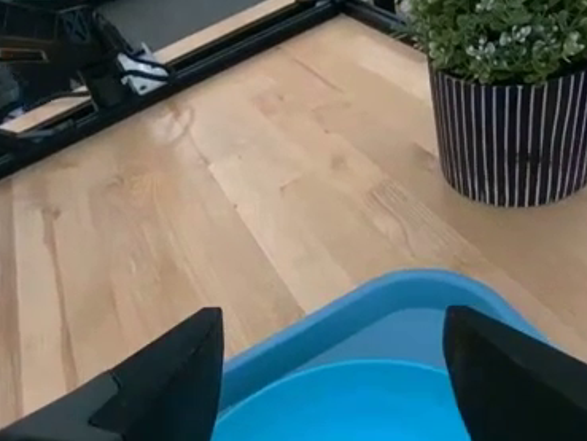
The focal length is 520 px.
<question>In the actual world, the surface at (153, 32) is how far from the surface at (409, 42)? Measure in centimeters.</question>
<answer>283.1 centimeters.</answer>
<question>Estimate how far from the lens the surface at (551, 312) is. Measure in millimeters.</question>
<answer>323 millimeters.</answer>
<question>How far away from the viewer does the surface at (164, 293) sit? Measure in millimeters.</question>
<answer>441 millimeters.</answer>
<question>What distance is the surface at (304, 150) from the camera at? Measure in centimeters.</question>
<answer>54.0 centimeters.</answer>
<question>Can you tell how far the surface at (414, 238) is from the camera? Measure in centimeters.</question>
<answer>41.3 centimeters.</answer>
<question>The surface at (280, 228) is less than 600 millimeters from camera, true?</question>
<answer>Yes.</answer>
